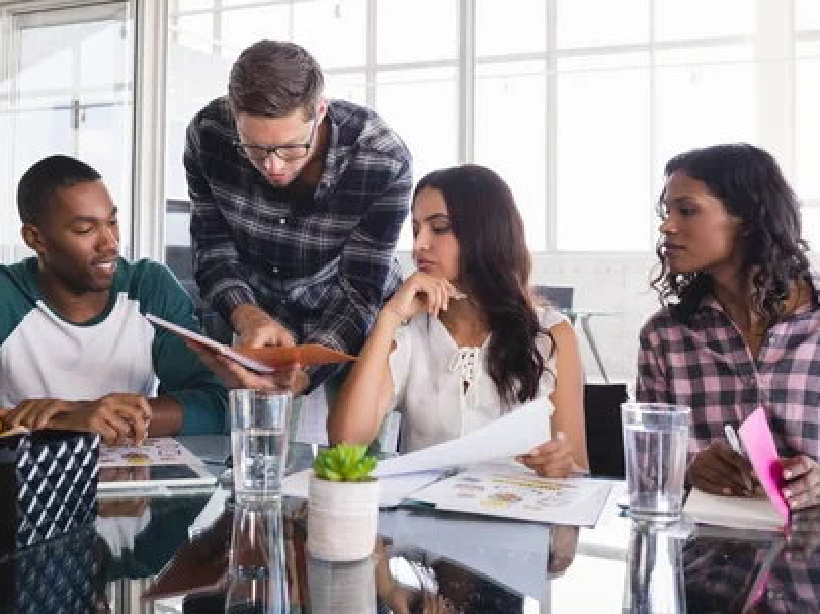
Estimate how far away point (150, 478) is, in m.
1.50
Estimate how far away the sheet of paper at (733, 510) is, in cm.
134.9
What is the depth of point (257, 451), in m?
1.34
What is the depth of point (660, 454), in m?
1.24
